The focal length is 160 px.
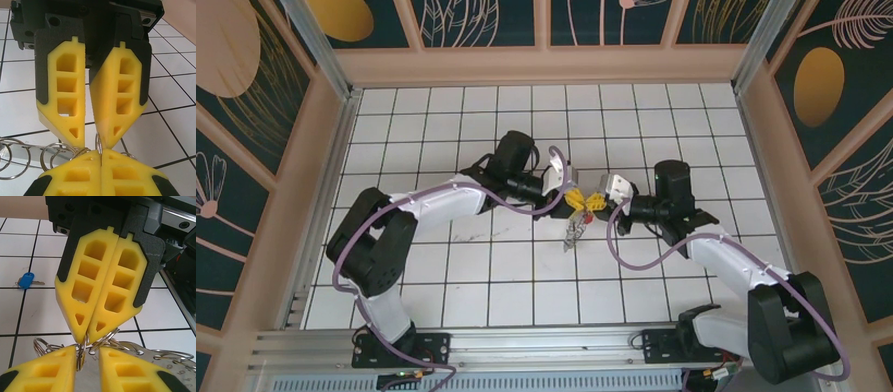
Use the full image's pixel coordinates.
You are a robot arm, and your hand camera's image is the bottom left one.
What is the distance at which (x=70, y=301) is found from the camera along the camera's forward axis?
88mm

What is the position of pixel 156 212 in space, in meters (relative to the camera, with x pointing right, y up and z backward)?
(0.033, 0.046, -0.094)

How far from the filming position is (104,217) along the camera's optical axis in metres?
0.09

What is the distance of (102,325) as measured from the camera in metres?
0.09

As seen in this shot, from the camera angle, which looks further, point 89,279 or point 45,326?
point 45,326

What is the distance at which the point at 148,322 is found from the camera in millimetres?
297

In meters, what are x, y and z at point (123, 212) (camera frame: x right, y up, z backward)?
(0.015, 0.046, -0.093)

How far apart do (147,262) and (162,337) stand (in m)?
0.22

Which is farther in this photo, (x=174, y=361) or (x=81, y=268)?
(x=174, y=361)

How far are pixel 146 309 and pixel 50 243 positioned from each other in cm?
28.6

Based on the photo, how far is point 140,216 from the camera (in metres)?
0.09

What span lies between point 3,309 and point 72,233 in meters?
0.24

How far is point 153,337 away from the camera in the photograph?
0.909 ft

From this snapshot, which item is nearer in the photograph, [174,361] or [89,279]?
[89,279]

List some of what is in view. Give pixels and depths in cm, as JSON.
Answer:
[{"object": "grey metal strip", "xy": [172, 359], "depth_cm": 25.0}, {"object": "small key", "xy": [27, 281], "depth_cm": 30.8}]

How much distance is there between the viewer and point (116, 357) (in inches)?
3.03

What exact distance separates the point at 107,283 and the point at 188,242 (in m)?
0.29

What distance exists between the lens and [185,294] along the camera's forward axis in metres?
0.35
